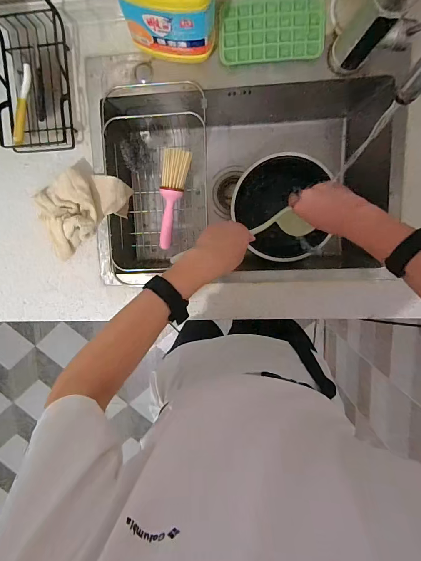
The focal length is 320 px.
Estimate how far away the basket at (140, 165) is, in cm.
68.7
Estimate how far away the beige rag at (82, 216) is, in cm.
66.4
